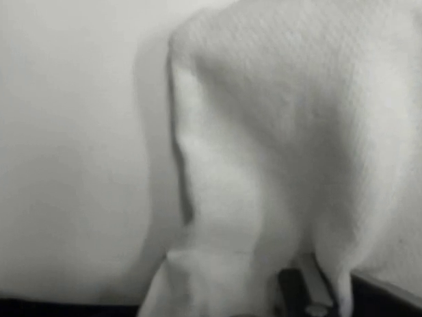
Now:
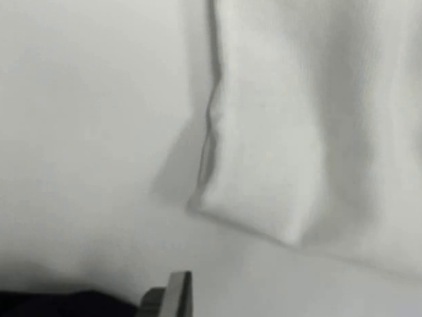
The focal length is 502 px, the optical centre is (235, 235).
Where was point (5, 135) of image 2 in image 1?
[78, 80]
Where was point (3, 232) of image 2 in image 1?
[80, 215]
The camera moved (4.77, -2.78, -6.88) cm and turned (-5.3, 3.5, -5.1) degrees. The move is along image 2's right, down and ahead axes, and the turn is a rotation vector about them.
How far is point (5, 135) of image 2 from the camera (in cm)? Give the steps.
In image 1: (78, 80)
Lens distortion: small
Corrected for the turn = (78, 80) rotated by (5.3, -3.5, 5.1) degrees = (55, 8)
Parallax in y = 8 - 135 = -127 px
Pixels from centre = 8 - 235 = -227 px
Depth = (focal length * move down - pixels from centre * move ahead) / parallax = (502 * (-2.78) - (-227) * (-6.88)) / (-127) = (-1395.56 - 1561.76) / (-127) = -2957.32 / (-127) = 23.3 cm
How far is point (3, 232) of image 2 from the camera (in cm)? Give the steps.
In image 1: (80, 215)
Lens distortion: small
Corrected for the turn = (80, 215) rotated by (5.3, -3.5, 5.1) degrees = (49, 152)
Parallax in y = 152 - 232 = -80 px
Pixels from centre = 152 - 235 = -83 px
Depth = (focal length * move down - pixels from centre * move ahead) / parallax = (502 * (-2.78) - (-83) * (-6.88)) / (-80) = (-1395.56 - 571.04) / (-80) = -1966.6 / (-80) = 24.6 cm
